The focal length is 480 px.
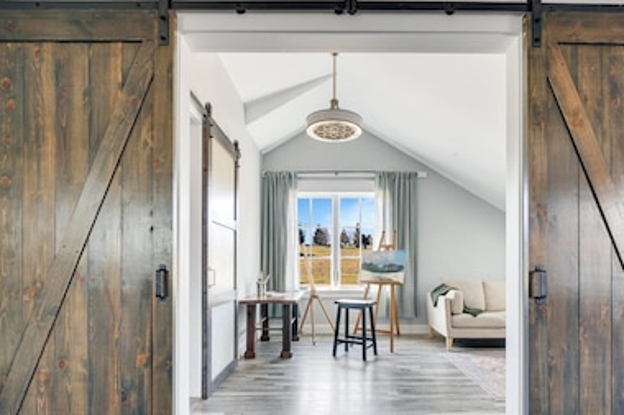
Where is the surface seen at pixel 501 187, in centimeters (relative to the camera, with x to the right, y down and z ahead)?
(244, -24, 606)

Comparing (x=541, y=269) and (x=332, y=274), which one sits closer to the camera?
(x=541, y=269)

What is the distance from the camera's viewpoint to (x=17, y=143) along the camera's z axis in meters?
2.20

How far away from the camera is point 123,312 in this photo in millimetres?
2097

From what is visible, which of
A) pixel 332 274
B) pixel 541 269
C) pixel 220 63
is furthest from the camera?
pixel 332 274

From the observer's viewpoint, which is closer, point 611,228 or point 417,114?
point 611,228

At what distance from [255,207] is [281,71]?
208 cm

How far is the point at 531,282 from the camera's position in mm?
2019

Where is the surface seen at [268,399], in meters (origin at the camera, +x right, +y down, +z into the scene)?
(-0.32, 1.43, 3.41)

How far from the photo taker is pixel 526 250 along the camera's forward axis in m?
2.06

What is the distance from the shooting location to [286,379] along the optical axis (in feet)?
13.1

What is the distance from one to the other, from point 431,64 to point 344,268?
3806 millimetres

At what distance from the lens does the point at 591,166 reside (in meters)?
2.08

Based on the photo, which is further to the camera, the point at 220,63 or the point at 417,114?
the point at 417,114

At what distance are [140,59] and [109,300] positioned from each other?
1069 mm

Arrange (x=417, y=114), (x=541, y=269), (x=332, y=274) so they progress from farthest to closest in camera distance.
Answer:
1. (x=332, y=274)
2. (x=417, y=114)
3. (x=541, y=269)

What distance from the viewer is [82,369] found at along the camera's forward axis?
2064 mm

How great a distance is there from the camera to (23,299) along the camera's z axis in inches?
83.1

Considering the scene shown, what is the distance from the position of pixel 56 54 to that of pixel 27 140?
0.40 metres

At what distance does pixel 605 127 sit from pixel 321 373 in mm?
3104

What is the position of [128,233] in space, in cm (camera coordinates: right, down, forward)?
(-80, 12, 214)

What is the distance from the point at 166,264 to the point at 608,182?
6.50ft

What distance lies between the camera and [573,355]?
1.98 metres
